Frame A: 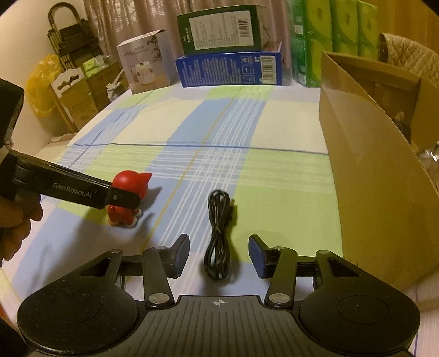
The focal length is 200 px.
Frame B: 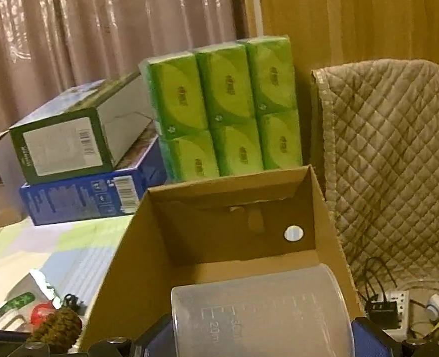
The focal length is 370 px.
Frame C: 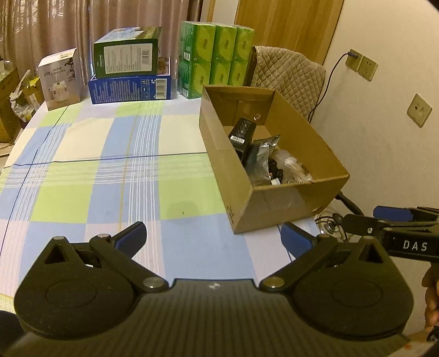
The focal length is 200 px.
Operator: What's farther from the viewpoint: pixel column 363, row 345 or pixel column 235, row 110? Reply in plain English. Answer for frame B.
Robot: Probably pixel column 235, row 110.
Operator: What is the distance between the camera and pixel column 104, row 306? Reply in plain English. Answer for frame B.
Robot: I'd say 30.8 cm.
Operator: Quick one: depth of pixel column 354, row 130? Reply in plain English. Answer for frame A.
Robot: Close to 14.5 cm.
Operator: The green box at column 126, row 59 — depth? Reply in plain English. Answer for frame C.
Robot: It's about 50.4 cm away.
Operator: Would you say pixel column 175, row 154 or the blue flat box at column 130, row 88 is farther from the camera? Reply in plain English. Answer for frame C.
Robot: It would be the blue flat box at column 130, row 88.
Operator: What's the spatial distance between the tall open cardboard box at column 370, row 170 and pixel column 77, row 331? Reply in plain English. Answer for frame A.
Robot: 17.2 cm
